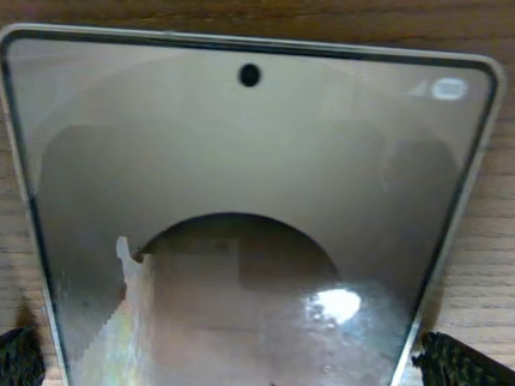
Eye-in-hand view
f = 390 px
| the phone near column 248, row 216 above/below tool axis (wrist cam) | 4 cm up |
